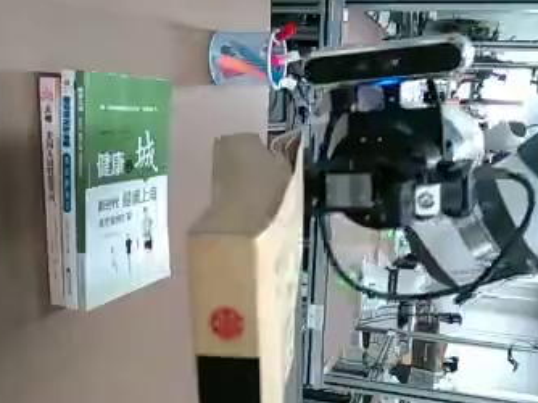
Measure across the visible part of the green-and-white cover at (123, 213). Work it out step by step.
Real size ≈ 23.5 cm
Endpoints: (123, 74), (123, 294)
Size in the image = 294 - 74 = 220 px
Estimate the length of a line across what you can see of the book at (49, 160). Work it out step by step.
Real size ≈ 22.7 cm
Endpoints: (48, 74), (53, 303)
Size in the image = sqrt((53 - 48)^2 + (303 - 74)^2) = 229 px
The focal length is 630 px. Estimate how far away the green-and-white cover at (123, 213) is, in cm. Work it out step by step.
Depth = focal length * real size / size in the image = 630 * 23.5 / 220 = 67.3 cm
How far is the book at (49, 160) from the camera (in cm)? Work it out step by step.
Depth = focal length * real size / size in the image = 630 * 22.7 / 229 = 62.4 cm
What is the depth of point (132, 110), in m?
0.67
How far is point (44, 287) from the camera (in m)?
0.63
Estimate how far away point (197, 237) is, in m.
0.09
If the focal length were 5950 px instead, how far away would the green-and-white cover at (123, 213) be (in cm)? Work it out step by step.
Depth = focal length * real size / size in the image = 5950 * 23.5 / 220 = 635.6 cm
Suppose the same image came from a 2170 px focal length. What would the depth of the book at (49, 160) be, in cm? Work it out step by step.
Depth = focal length * real size / size in the image = 2170 * 22.7 / 229 = 215.1 cm
